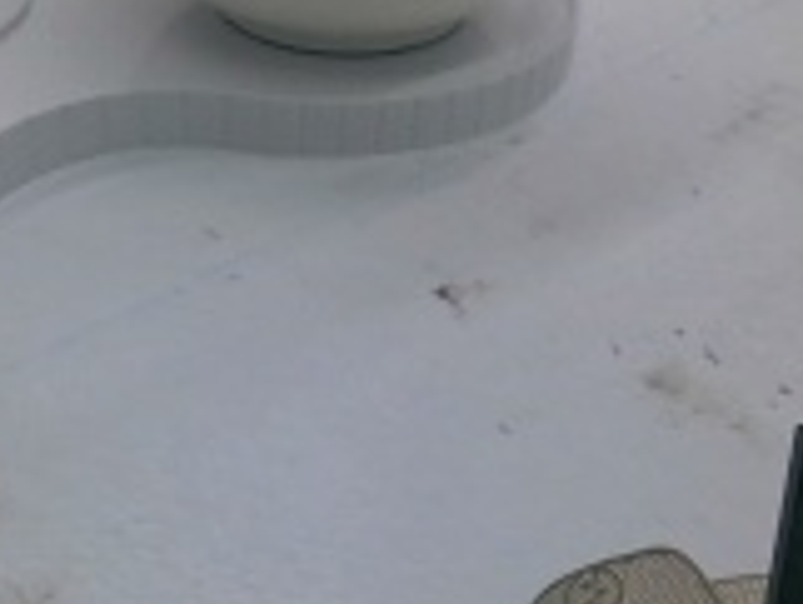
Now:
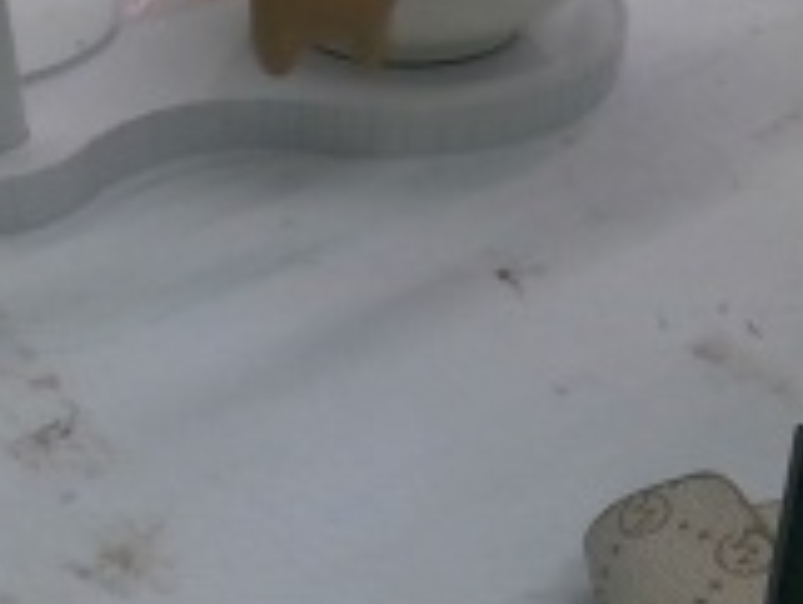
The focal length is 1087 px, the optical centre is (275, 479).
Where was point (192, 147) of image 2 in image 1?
[107, 144]
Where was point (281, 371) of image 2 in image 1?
[197, 406]
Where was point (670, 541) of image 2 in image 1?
out of view
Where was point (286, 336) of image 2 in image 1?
[203, 364]
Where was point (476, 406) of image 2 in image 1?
[411, 447]
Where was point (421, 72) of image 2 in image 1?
[358, 63]
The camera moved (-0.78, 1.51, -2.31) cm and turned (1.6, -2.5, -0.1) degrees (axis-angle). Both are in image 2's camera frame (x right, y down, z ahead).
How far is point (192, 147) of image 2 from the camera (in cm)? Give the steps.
In image 1: (107, 144)
Lens distortion: small
Without the rotation = (107, 144) rotated by (-1.6, 2.5, 0.1) degrees = (157, 179)
Shift in x = 157 − 192 = -35 px
Pixels from centre = 157 − 275 = -118 px
Depth = (focal length × move right − pixels from centre × move ahead) / shift = (1087 × (-0.78) − (-118) × (-2.31)) / (-35) = (-847.86 − 272.58) / (-35) = -1120.44 / (-35) = 32.0 cm
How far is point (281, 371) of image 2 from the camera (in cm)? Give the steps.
In image 1: (197, 406)
Lens distortion: small
Without the rotation = (197, 406) rotated by (-1.6, 2.5, 0.1) degrees = (245, 436)
Shift in y = 436 − 371 = 65 px
Pixels from centre = 436 − 479 = -43 px
Depth = (focal length × move down − pixels from centre × move ahead) / shift = (1087 × 1.51 − (-43) × (-2.31)) / 65 = (1641.37 − 99.33) / 65 = 1542.04 / 65 = 23.7 cm
